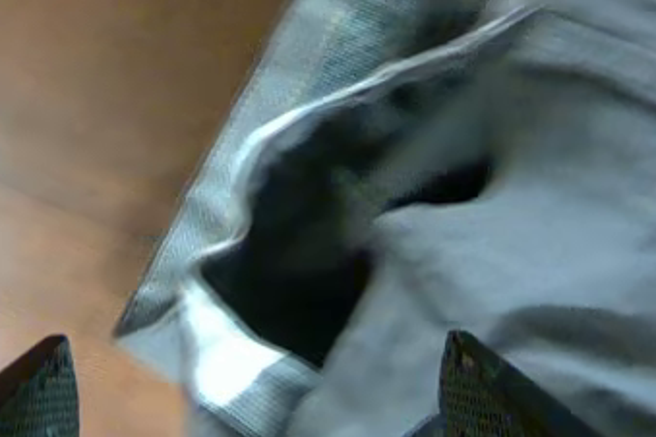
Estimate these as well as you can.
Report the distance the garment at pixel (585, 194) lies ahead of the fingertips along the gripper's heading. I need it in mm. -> 93
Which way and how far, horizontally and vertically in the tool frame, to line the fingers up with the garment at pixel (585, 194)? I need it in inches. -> 3.9 to the right and 1.0 down
